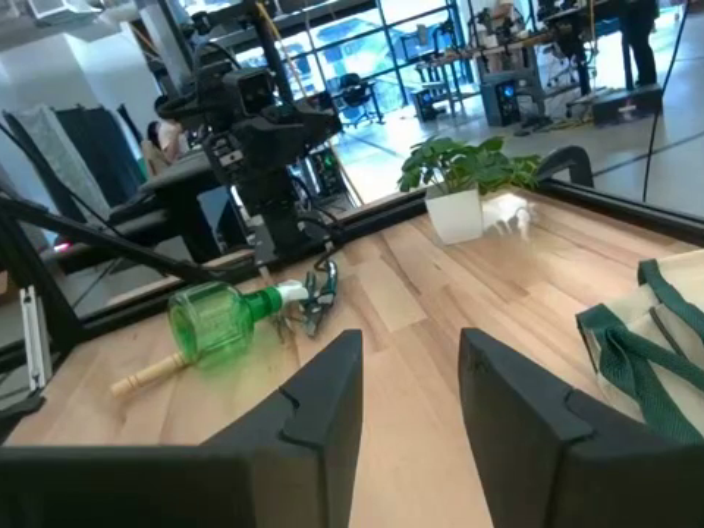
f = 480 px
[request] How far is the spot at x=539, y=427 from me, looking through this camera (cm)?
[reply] 6.6 cm
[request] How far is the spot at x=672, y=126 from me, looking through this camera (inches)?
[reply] 134.6 in
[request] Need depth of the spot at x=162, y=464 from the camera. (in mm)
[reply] 35 mm
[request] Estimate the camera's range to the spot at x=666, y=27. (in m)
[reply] 4.097 m
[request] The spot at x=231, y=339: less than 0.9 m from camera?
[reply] yes
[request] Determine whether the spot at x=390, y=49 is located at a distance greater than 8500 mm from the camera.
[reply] no
